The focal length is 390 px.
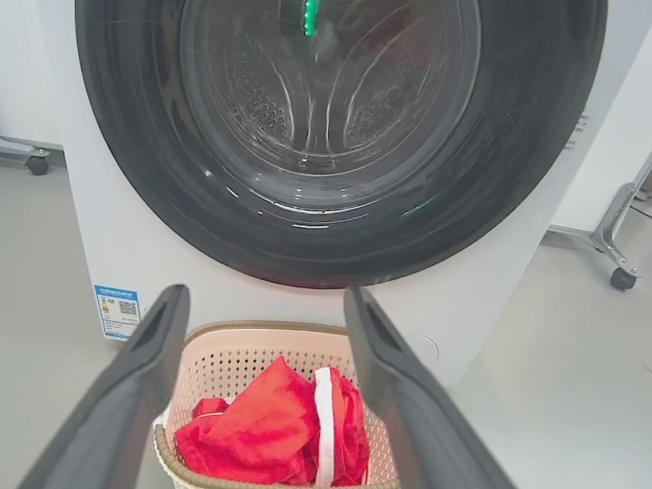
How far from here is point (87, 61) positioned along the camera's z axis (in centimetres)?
34.0

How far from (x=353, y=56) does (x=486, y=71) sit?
12.4 cm

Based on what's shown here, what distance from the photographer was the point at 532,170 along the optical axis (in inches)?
14.71

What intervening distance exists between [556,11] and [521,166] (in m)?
0.125

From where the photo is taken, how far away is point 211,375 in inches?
18.93

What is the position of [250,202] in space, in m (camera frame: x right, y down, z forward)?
(-0.085, -0.047, 0.432)

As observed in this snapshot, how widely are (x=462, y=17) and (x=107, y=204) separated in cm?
42.2

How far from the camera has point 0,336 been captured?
471mm

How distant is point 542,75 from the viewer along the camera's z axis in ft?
1.185

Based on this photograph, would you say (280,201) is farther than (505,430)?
No

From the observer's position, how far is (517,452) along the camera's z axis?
59.5cm

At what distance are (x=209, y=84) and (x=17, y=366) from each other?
1.425ft

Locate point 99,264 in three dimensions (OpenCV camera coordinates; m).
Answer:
(-0.307, 0.026, 0.491)

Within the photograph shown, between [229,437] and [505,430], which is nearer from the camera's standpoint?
[229,437]

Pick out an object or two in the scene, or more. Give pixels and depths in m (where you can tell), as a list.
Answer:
- red clothes [257,431]: 0.398 m
- wheeled panel stand [610,236]
- washing machine door [320,97]: 0.420 m

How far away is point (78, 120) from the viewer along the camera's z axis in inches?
15.05

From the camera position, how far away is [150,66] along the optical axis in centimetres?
36.0
